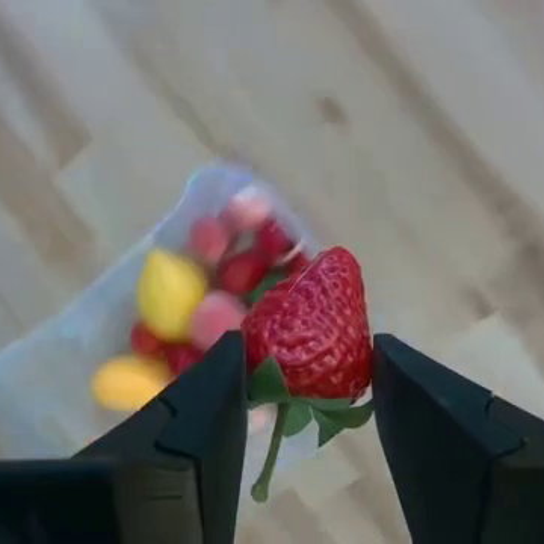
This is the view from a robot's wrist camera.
Q: Towing the fruit seen at (171, 289) and the strawberry seen at (304, 327) away from the lens together, is the fruit seen at (171, 289) the trailing one?
A: no
Q: Subtracting the camera distance of the strawberry seen at (304, 327) from that of the fruit seen at (171, 289), is the result positive or negative?
A: positive
Q: If this picture were rotated 180 degrees, would the fruit seen at (171, 289) end up to the left or right of the strawberry seen at (304, 327)?
A: right
Q: Which direction, left or right, is a sideways-moving arm going if it passes over the fruit seen at (171, 289) before the strawberry seen at (304, 327)?
A: right
